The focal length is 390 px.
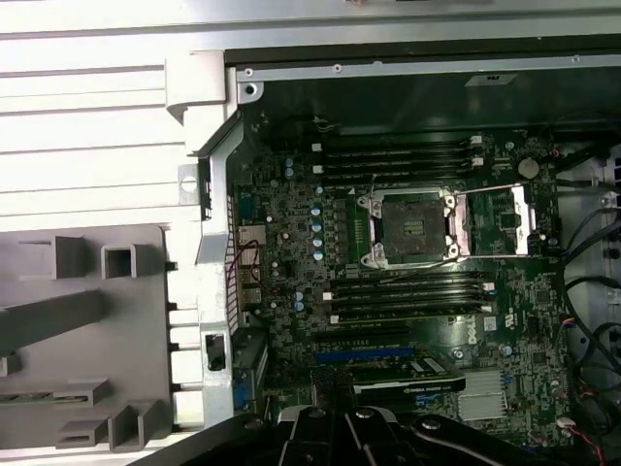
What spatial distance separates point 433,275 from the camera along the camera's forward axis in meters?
0.361

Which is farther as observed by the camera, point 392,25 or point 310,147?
point 392,25

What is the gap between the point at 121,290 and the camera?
0.373m

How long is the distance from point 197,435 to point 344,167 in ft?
0.962

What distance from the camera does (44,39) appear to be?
0.383 metres

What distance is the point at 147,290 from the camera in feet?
1.226

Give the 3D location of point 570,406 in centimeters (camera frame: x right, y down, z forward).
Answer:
(24.8, 16.1, 36.1)

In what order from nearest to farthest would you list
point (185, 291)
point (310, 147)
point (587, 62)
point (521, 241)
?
1. point (587, 62)
2. point (521, 241)
3. point (310, 147)
4. point (185, 291)

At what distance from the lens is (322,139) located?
0.356 meters

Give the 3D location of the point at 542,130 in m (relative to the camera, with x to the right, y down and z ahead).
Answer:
(0.225, -0.102, 0.366)

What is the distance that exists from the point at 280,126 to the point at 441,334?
24.0 centimetres

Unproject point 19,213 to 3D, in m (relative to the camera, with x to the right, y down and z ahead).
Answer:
(-0.286, -0.024, 0.378)

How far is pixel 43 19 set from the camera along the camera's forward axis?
1.259ft

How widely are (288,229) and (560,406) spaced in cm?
30.8

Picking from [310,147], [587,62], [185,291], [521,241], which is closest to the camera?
[587,62]

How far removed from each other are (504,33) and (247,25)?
0.856 ft

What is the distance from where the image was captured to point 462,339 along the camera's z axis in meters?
0.362

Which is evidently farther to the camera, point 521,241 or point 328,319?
point 328,319

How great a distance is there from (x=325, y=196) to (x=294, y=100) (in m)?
0.119

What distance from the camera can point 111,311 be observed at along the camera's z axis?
0.372 meters

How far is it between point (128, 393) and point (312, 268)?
0.708ft

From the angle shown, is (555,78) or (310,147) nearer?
(555,78)

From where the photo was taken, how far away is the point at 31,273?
37.1 cm
